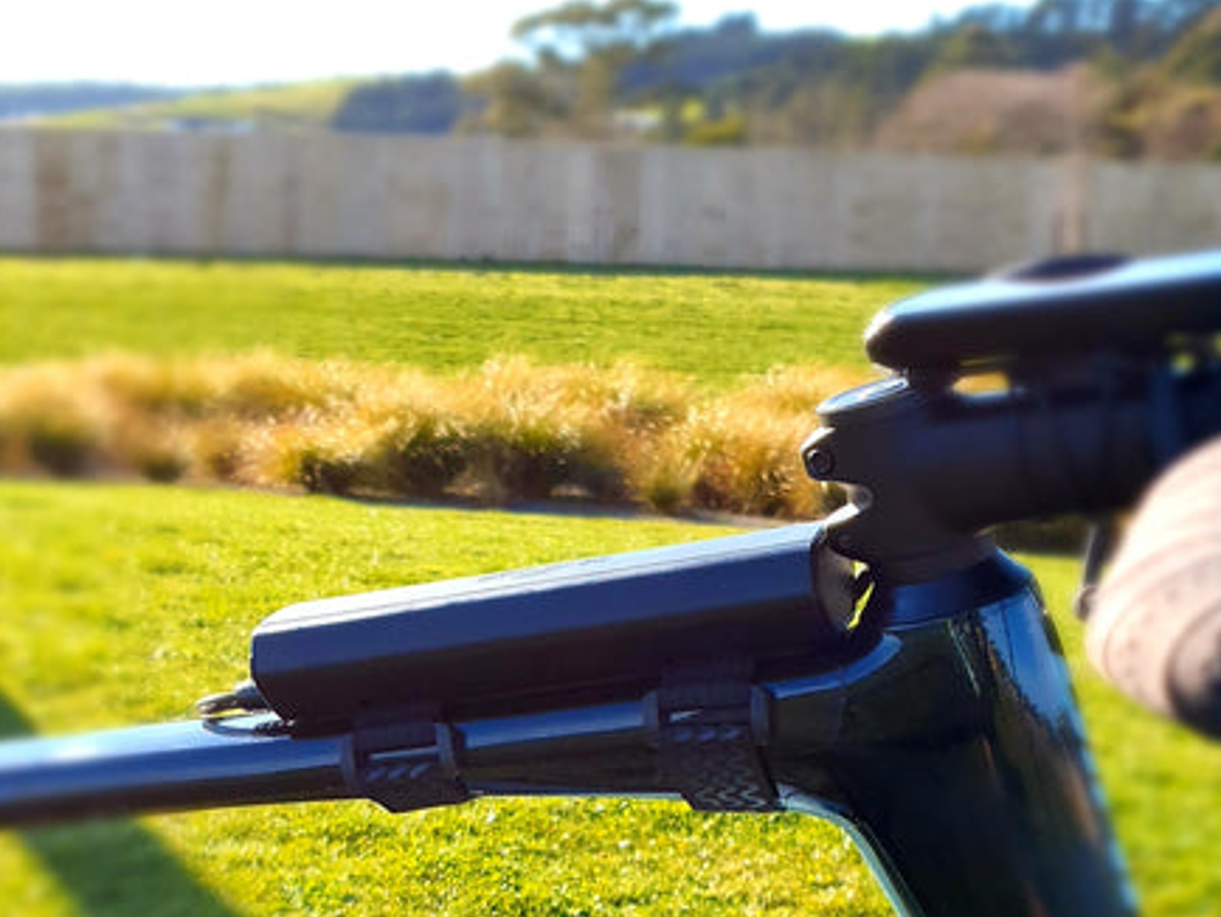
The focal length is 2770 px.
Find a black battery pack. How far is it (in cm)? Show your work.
Position in the image: (555, 628)
Edges: (251, 673), (859, 583)
Apparent span = √((859 − 251)² + (673 − 583)²) = 615 px
Physical span ≈ 15.4 cm
Depth = focal length × physical span ÷ apparent span = 2770 × 15.4 ÷ 615 = 69.4 cm
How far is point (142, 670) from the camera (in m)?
0.827
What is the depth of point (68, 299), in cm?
77.8
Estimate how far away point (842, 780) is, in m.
0.715
